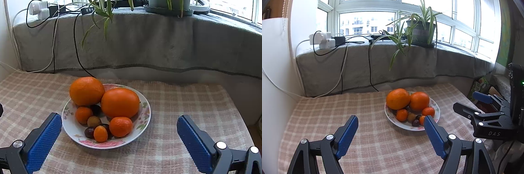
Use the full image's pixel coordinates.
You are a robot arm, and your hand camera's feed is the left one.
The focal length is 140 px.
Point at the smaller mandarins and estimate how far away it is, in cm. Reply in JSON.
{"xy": [121, 126], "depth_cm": 22.1}
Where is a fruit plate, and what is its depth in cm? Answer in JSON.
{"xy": [146, 113], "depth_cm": 26.2}
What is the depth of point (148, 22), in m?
0.341
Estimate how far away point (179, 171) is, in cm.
17.0
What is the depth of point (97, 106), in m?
0.293
